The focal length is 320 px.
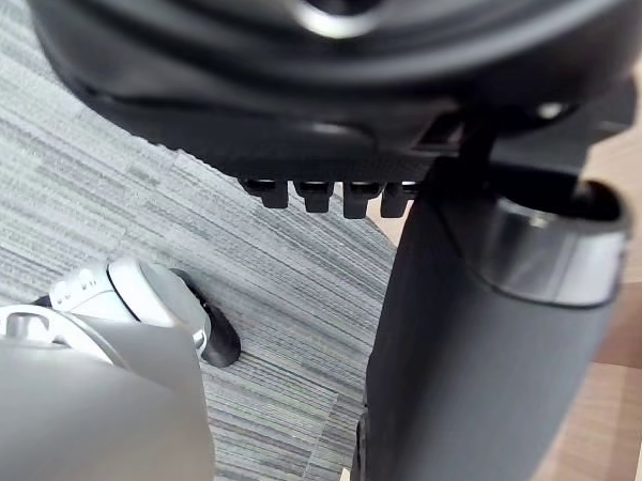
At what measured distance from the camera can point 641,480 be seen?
0.297 metres

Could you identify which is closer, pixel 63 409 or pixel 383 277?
pixel 63 409

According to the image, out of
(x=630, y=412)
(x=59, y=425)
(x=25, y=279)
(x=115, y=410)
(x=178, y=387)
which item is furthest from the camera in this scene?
(x=630, y=412)

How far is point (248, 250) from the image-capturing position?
603 mm

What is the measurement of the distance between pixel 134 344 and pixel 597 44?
26.8 cm

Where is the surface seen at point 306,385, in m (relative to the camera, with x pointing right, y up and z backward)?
(-0.029, -0.286, -0.615)

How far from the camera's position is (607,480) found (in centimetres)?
52.9

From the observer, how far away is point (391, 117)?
0.047 m

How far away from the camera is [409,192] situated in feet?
0.351

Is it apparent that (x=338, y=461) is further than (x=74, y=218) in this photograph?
Yes

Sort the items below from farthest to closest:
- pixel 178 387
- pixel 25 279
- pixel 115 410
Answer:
1. pixel 25 279
2. pixel 178 387
3. pixel 115 410

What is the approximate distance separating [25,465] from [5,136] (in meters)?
0.565

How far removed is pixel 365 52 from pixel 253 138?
0.024 m

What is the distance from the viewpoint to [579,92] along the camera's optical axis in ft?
0.136

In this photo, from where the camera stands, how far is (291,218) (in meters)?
0.643

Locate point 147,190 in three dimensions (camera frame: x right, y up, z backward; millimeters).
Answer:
(-285, 80, -550)

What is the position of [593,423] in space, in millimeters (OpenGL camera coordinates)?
(558, -376, -595)

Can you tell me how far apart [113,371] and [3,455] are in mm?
77

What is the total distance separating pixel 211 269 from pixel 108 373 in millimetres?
410

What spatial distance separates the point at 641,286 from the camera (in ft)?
1.294

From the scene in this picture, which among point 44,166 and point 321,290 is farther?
point 321,290

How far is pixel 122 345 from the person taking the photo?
216 millimetres

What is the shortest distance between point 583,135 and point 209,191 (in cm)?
59.8
